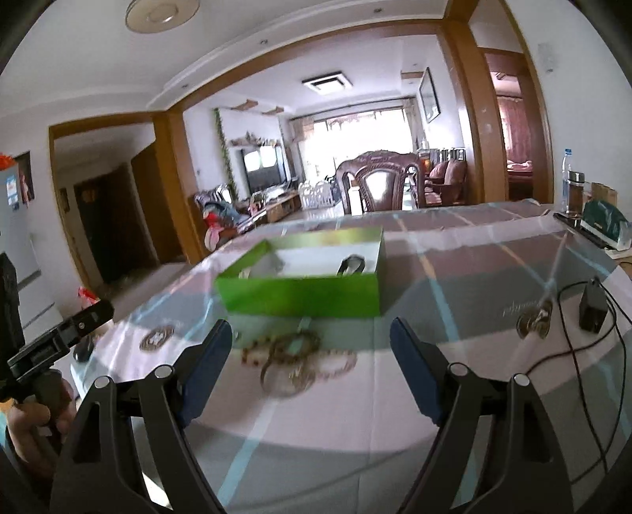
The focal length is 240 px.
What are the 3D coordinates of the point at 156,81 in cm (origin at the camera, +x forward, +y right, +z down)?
(187.8, -188.2, -211.7)

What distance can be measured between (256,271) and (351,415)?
1.239 ft

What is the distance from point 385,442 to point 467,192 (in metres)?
2.740

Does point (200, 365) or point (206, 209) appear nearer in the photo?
point (200, 365)

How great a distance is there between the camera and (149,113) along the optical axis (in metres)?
2.335

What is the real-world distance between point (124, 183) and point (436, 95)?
5496 millimetres

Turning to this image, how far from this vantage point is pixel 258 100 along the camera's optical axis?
154.47 inches

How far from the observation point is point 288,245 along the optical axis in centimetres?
55.2

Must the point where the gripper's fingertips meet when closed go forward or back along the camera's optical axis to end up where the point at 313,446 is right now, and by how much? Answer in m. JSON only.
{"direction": "forward", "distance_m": 0.042}

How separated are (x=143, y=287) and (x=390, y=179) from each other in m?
3.468

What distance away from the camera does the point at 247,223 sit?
11.198 feet

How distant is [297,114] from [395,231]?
5.868 meters

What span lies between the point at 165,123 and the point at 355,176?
3.094 meters

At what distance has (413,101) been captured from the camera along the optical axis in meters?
4.565

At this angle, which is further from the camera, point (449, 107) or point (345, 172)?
point (449, 107)

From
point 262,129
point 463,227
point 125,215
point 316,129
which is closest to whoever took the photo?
point 463,227

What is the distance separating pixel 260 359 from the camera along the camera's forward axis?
29.6cm

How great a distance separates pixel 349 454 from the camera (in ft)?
0.518

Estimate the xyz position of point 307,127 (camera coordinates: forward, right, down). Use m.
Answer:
(5.337, -0.116, -3.180)

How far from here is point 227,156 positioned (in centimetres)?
381.7

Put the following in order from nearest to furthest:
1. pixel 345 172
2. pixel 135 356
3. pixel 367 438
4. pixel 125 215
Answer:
1. pixel 367 438
2. pixel 135 356
3. pixel 345 172
4. pixel 125 215

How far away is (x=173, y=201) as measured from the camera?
3.010m

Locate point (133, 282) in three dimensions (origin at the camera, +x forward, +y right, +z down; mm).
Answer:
(3216, -2969, 410)

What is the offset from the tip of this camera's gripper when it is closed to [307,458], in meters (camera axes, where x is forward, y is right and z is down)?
(0.031, -0.006, 0.140)

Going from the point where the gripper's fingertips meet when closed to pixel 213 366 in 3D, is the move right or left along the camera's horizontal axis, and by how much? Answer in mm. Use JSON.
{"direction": "left", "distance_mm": 44}

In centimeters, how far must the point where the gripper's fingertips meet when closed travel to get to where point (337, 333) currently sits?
20.2
